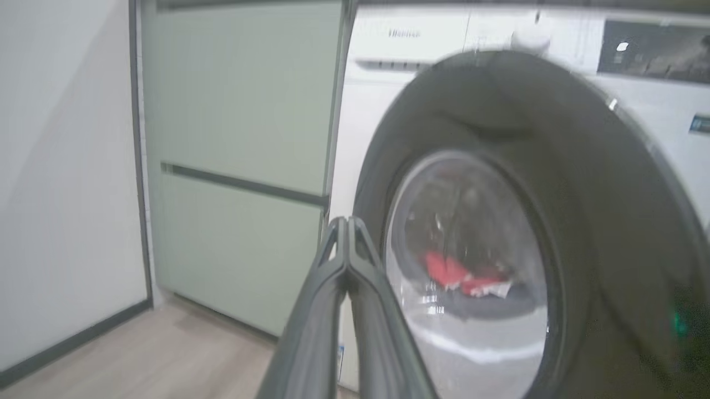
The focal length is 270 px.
| point (164,177) distance to camera (cm) | 79 |
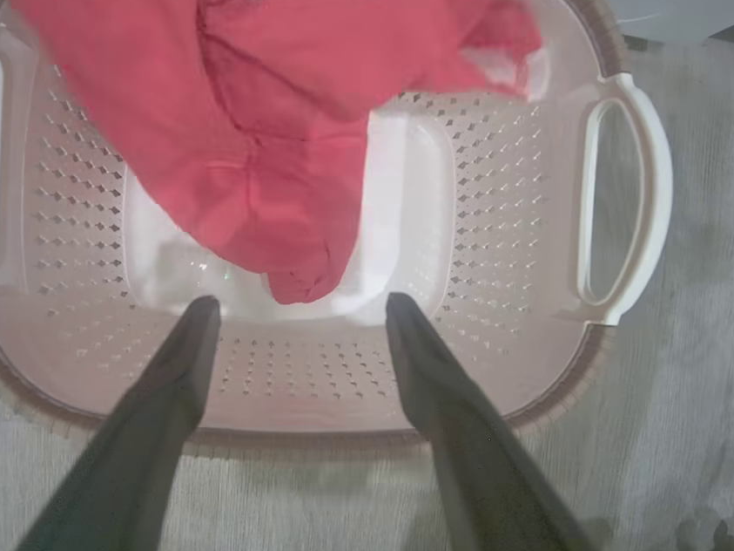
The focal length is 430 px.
| point (418,506) distance to camera (cm) | 40 |
